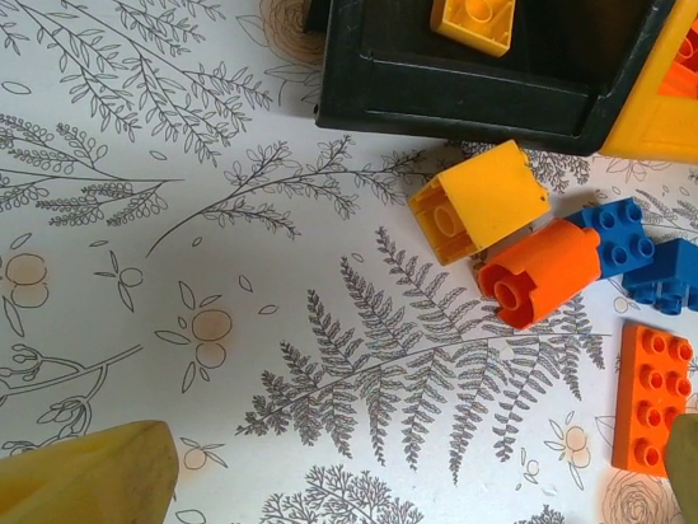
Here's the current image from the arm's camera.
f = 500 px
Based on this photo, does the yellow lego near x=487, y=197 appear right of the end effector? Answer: yes
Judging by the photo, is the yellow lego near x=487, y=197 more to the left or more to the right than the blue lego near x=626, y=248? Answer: left
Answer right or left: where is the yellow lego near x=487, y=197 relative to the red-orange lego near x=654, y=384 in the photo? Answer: left
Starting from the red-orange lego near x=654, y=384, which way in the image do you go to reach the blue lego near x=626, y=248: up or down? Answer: up
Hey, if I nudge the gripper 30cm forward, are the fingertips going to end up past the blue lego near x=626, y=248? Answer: yes
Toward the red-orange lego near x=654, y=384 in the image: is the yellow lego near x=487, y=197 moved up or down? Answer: down
